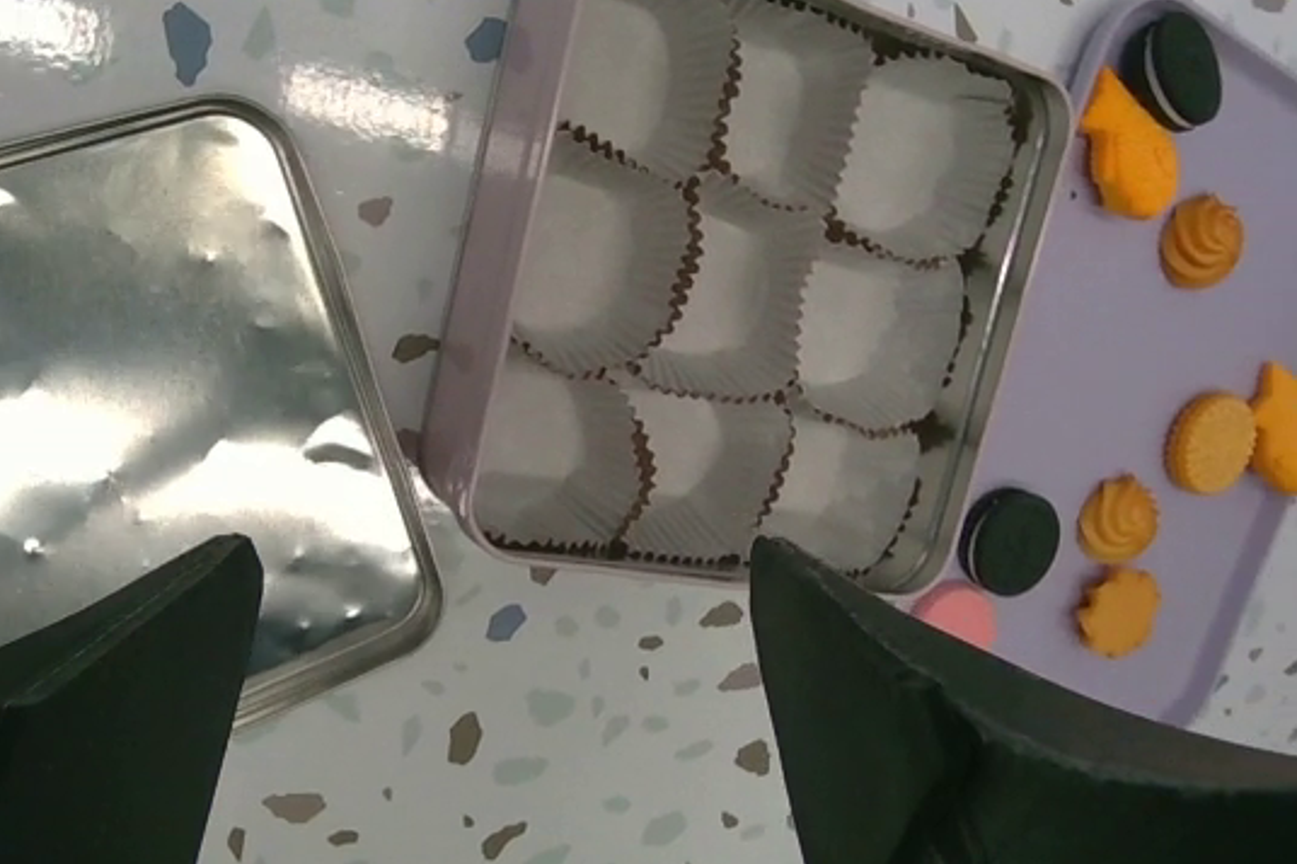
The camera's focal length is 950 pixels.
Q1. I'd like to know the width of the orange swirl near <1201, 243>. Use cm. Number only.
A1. 3.6

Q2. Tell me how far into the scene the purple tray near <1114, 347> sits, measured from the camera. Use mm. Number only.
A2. 411

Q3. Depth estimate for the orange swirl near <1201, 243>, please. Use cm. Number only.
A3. 40.2

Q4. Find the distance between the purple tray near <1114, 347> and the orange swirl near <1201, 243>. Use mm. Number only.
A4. 56

